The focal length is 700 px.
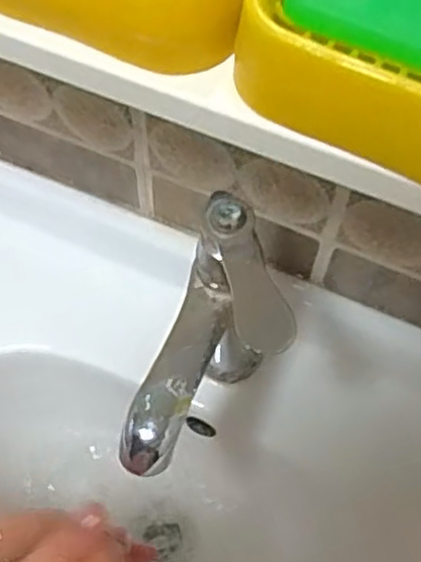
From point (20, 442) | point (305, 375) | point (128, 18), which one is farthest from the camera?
point (20, 442)

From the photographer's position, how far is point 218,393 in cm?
56.1

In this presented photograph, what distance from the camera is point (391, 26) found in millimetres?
241

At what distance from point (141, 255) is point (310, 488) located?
0.252m

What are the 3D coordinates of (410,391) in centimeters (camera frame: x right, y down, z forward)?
(16.1, 9.1, 56.6)

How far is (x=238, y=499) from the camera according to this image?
2.045 feet

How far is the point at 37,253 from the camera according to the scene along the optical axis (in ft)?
1.978

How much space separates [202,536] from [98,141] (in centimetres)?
35.8

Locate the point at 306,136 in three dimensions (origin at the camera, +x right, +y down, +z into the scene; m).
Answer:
(0.034, -0.051, 0.261)

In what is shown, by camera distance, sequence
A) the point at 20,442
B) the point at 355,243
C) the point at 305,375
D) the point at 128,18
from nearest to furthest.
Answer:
the point at 128,18 < the point at 355,243 < the point at 305,375 < the point at 20,442

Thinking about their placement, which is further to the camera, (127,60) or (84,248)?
(84,248)

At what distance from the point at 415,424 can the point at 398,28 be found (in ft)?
1.323

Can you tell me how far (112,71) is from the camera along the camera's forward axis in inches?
11.00

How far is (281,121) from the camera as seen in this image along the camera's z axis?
0.263m

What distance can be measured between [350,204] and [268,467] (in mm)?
266

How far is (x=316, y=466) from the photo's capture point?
606mm

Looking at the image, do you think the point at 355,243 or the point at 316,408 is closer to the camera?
the point at 355,243

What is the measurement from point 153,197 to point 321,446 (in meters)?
0.256

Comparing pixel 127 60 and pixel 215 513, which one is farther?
pixel 215 513

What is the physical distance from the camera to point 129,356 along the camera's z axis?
575 millimetres

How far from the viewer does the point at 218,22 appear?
262mm

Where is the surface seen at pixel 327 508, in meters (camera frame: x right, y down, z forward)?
(0.103, 0.201, 0.603)

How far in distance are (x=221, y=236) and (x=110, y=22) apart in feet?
0.510
